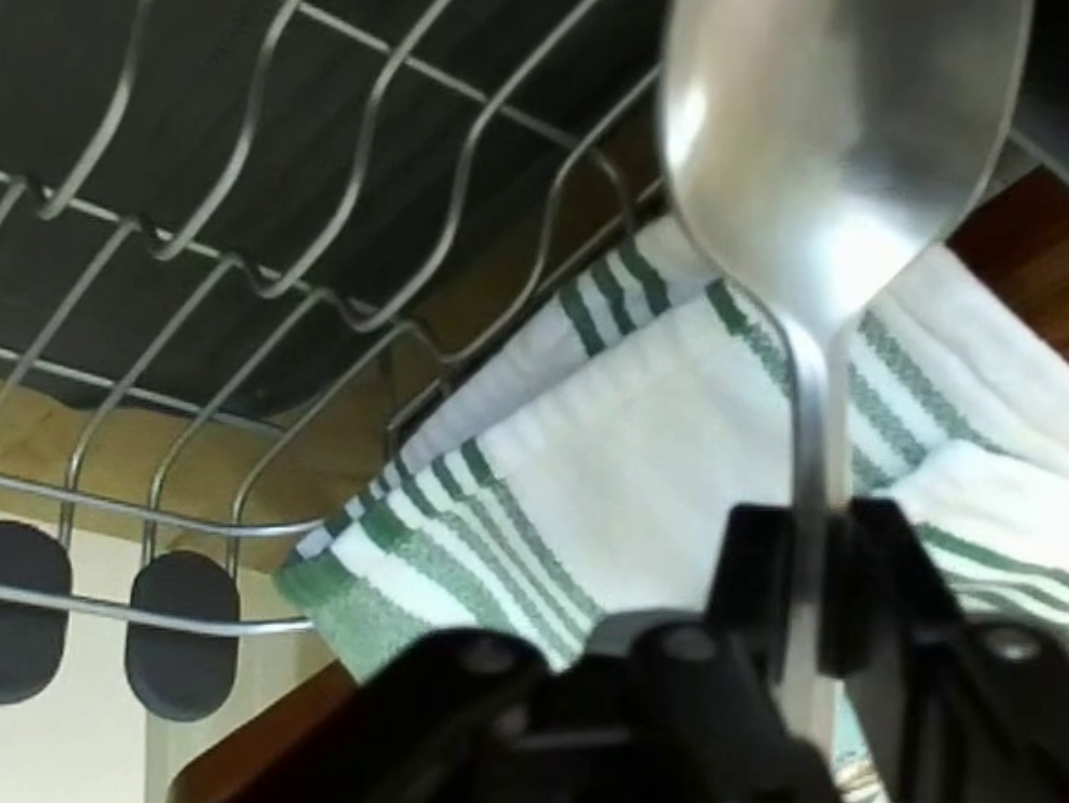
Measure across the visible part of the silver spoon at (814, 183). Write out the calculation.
Actual size: about 3.8 cm
Edge pixels: (661, 143), (957, 221)
Apparent size = sqrt((957 - 661)^2 + (221 - 143)^2) = 306 px
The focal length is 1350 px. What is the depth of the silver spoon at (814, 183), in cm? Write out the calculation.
Distance = focal length * actual size / apparent size = 1350 * 3.8 / 306 = 16.8 cm
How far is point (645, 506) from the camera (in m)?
0.359
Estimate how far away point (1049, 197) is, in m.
0.296
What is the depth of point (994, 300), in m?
0.295
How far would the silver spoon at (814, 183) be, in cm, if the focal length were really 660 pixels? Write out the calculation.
Distance = focal length * actual size / apparent size = 660 * 3.8 / 306 = 8.2 cm
